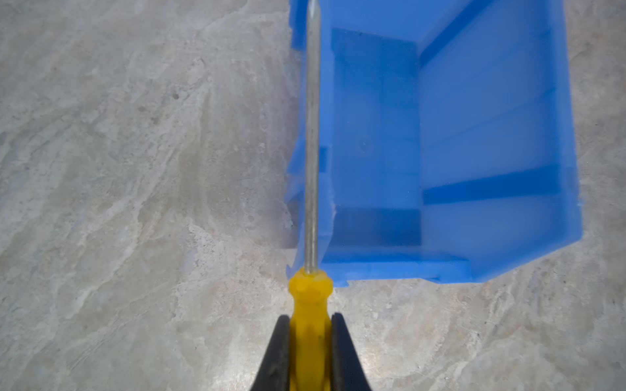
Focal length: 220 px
Give the pixel coordinates of a slim yellow-handled screwdriver. (310, 298)
Tell me how far it is between the spot at pixel (237, 183) and the bright blue plastic bin at (493, 134). 8in
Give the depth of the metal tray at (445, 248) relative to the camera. no metal tray in view
